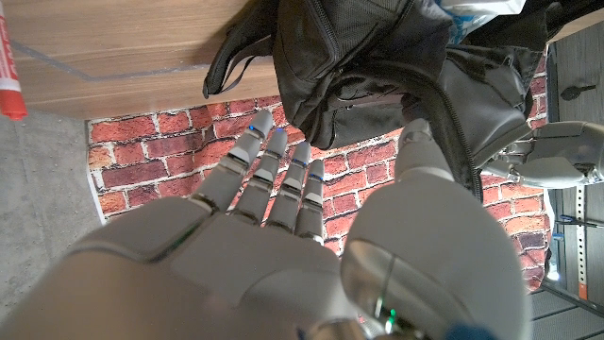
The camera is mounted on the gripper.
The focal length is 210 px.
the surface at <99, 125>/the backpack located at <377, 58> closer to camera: backpack located at <377, 58>
